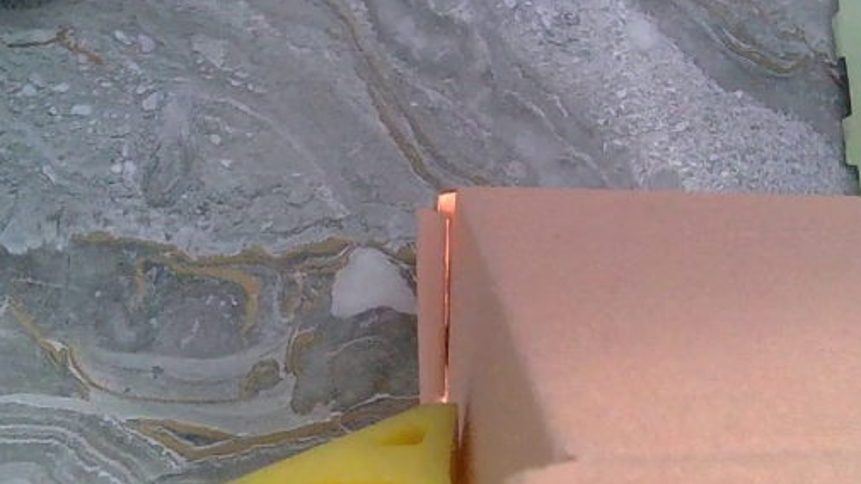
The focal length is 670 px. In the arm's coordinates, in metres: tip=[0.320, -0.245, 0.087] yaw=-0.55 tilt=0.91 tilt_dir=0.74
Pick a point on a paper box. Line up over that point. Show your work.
Paper box: pixel (720, 392)
Where the gripper would land: (467, 440)
Gap right in the image: about 0.010 m
Gap up in the image: about 0.001 m
Image right, in the arm's axes = (cos(yaw), sin(yaw)) = (cos(-0.55), sin(-0.55)) = (0.853, -0.523)
Image up, in the arm's axes = (-sin(yaw), cos(yaw)) = (0.523, 0.853)
Move = gap right * image right + gap up * image up = 0.010 * (0.853, -0.523) + 0.001 * (0.523, 0.853) = (0.009, -0.004) m
Goal = tip + move = (0.320, -0.245) + (0.009, -0.004) = (0.329, -0.249) m
Distance to move = sqrt(0.009^2 + (-0.004)^2) = 0.010 m
Lined up before moving (within 0.02 m)? 0.010 < 0.02, so yes
